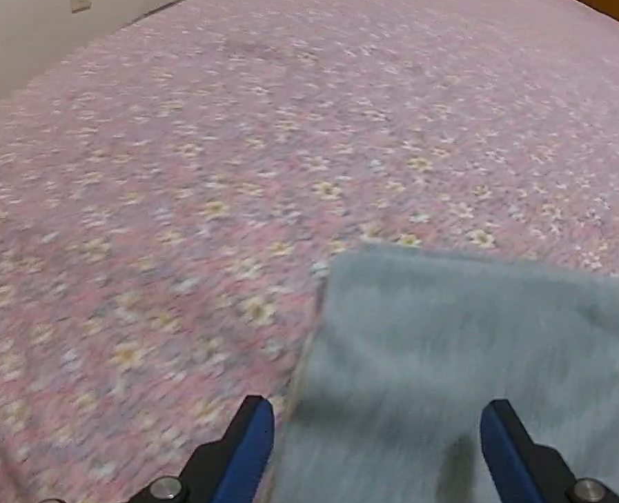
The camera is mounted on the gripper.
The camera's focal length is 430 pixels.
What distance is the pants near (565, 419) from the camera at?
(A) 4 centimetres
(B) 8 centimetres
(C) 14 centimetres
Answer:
(C) 14 centimetres
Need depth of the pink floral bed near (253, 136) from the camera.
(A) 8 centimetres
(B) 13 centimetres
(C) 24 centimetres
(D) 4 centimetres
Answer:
(C) 24 centimetres
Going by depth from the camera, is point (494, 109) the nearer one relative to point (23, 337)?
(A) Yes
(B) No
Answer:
(B) No
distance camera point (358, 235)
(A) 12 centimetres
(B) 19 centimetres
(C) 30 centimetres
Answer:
(B) 19 centimetres
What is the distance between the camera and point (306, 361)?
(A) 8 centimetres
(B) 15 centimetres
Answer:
(B) 15 centimetres
